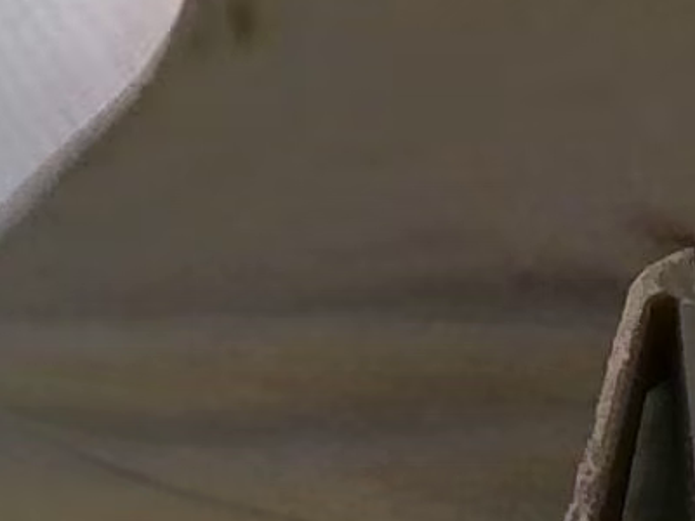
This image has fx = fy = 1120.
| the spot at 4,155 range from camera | 35 cm |
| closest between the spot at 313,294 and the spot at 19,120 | the spot at 313,294 |
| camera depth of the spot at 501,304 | 23 cm |
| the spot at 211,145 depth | 27 cm |
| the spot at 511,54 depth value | 24 cm |
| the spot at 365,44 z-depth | 25 cm |
